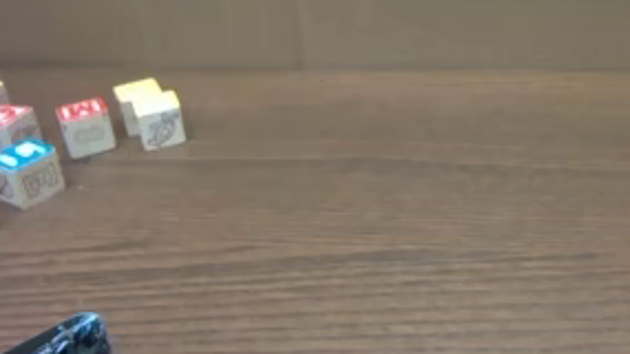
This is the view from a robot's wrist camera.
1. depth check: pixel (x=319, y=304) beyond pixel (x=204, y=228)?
nope
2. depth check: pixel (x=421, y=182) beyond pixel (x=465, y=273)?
yep
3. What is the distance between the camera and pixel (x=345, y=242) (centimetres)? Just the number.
43
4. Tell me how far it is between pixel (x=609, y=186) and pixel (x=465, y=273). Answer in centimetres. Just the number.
12
